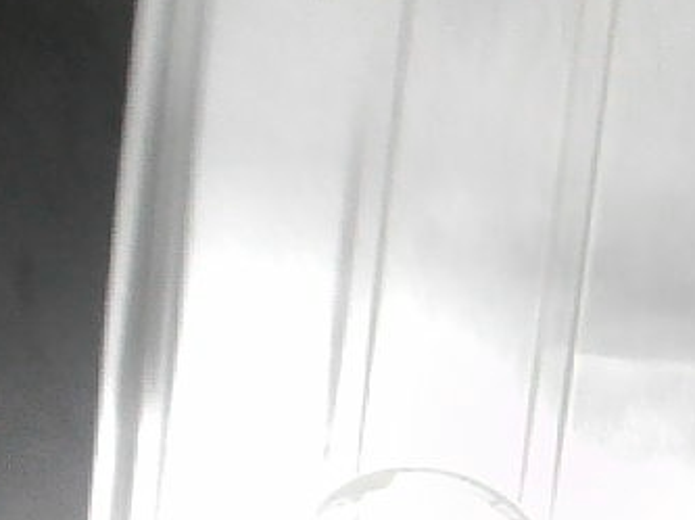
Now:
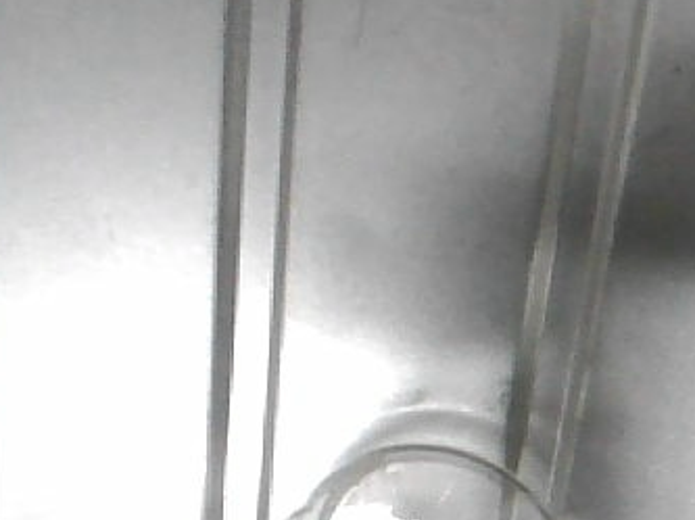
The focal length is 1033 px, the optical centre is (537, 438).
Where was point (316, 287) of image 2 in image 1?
[403, 255]
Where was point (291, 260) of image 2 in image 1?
[387, 238]
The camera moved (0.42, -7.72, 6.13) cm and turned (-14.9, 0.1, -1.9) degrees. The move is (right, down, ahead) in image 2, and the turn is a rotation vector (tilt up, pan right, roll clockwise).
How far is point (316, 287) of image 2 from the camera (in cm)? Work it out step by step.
Match in image 1: (403, 255)
Lens distortion: small
With the camera's turn undone = (403, 255) rotated by (14.9, -0.1, 1.9) degrees = (401, -48)
Disparity in y = -48 − 287 = -335 px
Pixels from centre = -48 − 438 = -486 px
Depth = (focal length × move down − pixels from centre × move ahead) / disparity = (1033 × (-7.72) − (-486) × 6.13) / (-335) = (-7974.76 − (-2979.18)) / (-335) = -4995.58 / (-335) = 14.9 cm
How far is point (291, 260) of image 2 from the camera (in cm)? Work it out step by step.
Match in image 1: (387, 238)
Lens distortion: small
With the camera's turn undone = (387, 238) rotated by (14.9, -0.1, 1.9) degrees = (383, -68)
Disparity in y = -68 − 260 = -328 px
Pixels from centre = -68 − 438 = -506 px
Depth = (focal length × move down − pixels from centre × move ahead) / disparity = (1033 × (-7.72) − (-506) × 6.13) / (-328) = (-7974.76 − (-3101.78)) / (-328) = -4872.98 / (-328) = 14.9 cm
